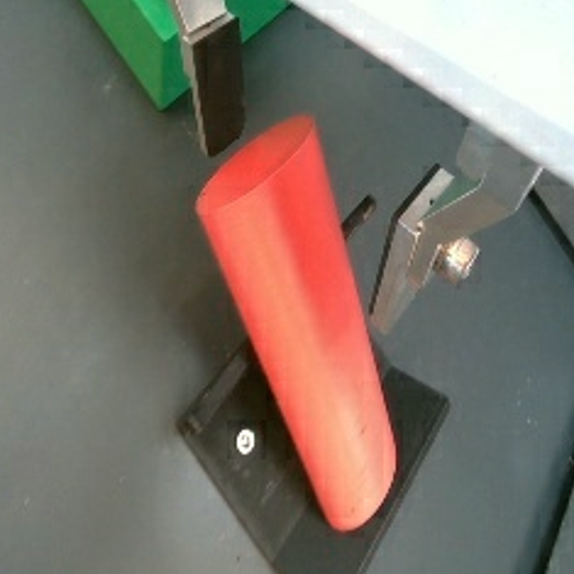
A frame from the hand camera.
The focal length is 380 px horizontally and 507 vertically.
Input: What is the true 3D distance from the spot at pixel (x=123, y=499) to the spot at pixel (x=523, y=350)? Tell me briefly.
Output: Looks like 30.4cm.
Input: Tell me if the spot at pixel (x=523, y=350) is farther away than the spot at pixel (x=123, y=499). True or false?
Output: true
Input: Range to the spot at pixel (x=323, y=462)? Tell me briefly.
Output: Looks like 18.0cm.
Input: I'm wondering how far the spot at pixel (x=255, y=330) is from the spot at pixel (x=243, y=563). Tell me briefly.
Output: Looks like 11.6cm.
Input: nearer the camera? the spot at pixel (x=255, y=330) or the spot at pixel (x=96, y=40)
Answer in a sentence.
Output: The spot at pixel (x=255, y=330) sits closer.
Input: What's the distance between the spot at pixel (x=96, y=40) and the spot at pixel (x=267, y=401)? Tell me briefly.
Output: Around 20.6cm.
